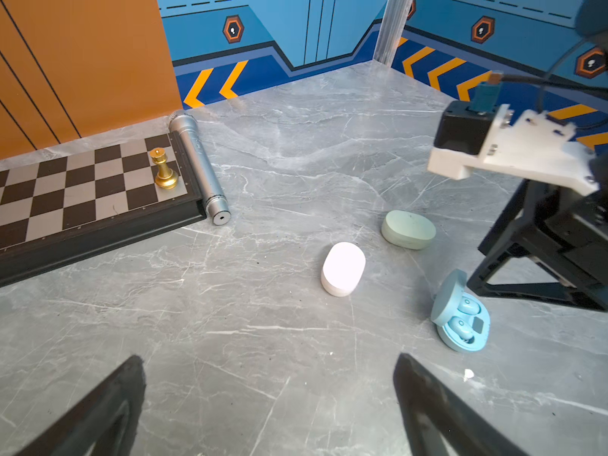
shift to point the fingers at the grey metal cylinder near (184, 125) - 13 centimetres left, then 3 centimetres up.
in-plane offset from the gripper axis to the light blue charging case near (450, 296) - 17 centimetres right, then 8 centimetres down.
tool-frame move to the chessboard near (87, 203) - 22 centimetres left, then 3 centimetres down, then 23 centimetres forward.
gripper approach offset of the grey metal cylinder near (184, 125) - 38 centimetres.
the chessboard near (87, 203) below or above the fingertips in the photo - Above.
